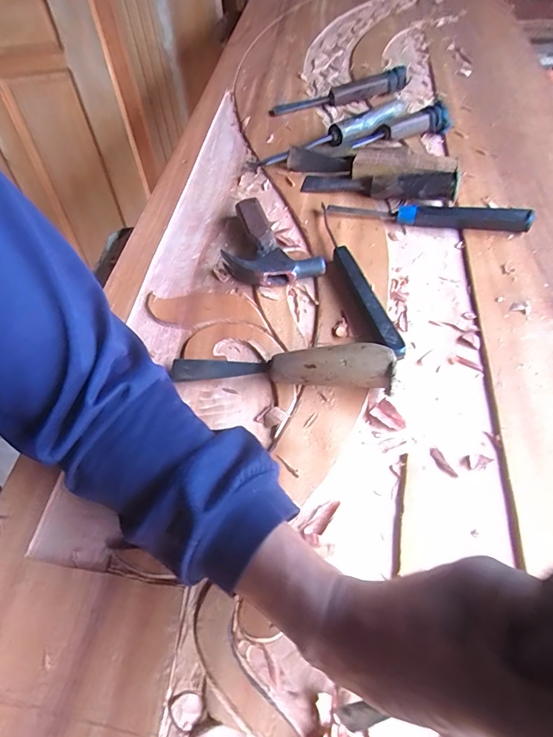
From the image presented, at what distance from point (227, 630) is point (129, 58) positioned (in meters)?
1.504

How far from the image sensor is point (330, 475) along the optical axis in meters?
0.329

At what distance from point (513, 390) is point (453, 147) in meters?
0.415

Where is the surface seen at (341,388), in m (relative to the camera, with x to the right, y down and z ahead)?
(0.059, 0.018, 0.369)

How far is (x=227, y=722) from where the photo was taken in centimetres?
24.8

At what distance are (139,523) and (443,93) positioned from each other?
77.5 centimetres

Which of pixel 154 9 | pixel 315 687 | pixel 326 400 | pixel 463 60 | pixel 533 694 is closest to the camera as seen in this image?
pixel 533 694

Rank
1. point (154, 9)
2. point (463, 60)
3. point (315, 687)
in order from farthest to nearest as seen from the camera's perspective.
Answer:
point (154, 9), point (463, 60), point (315, 687)

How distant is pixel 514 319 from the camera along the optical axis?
0.402 meters

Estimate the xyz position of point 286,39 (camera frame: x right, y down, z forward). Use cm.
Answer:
(1.9, -66.0, 82.1)

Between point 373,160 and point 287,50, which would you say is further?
point 287,50

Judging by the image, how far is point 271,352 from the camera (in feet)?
1.318

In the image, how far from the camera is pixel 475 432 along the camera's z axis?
343 millimetres

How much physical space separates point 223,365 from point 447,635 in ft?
0.890

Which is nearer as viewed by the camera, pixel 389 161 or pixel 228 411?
pixel 228 411

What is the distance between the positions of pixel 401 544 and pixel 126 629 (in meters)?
0.202

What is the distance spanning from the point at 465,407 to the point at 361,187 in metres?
0.323

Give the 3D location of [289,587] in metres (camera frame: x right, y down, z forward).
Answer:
(0.007, 0.119, 0.221)

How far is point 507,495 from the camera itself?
1.032ft

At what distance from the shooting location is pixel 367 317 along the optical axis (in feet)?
1.311

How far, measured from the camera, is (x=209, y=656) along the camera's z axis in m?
0.268

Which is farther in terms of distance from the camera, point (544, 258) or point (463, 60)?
point (463, 60)

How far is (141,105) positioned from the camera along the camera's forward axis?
1.231m
